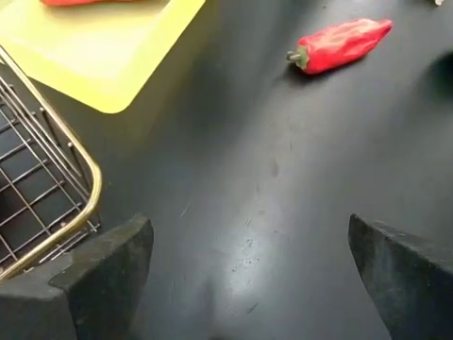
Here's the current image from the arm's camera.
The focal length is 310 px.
lateral correction for the dark red pepper at x=332, y=47	right
depth at the tray at x=35, y=220 (m)	0.25
depth at the dark red pepper at x=332, y=47 (m)	0.32
